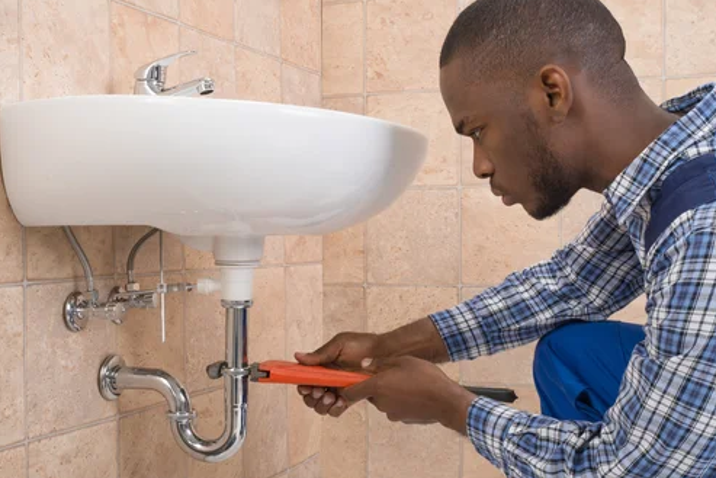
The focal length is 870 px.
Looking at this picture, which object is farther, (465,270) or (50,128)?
(465,270)

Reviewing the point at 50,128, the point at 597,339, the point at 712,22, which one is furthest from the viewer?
the point at 712,22

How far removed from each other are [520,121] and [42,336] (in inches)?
26.3

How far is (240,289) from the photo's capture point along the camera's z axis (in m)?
1.22

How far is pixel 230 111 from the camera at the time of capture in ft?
3.02

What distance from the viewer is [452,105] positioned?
3.62ft

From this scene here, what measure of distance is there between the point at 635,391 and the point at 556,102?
0.34m

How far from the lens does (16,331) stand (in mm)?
1085

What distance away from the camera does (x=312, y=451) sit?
186cm

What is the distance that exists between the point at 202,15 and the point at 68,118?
57cm

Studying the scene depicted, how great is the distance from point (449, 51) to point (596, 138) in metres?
0.21

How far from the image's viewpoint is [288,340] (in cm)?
174

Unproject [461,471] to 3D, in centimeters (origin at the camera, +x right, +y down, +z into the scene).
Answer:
(22, 49, 182)

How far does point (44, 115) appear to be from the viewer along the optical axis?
0.97 meters

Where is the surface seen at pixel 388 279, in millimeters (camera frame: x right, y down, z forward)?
(65, 87, 1856)

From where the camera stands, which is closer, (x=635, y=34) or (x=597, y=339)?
(x=597, y=339)

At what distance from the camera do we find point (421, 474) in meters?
1.85

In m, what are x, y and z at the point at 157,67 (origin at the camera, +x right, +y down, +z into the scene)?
(-0.28, -0.24, 1.20)

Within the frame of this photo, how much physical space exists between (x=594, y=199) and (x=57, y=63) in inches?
41.9

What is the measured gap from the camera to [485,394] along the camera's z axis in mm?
1152

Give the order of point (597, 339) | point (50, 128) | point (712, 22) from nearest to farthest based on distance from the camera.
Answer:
point (50, 128)
point (597, 339)
point (712, 22)

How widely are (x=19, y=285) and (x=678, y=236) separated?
0.78m
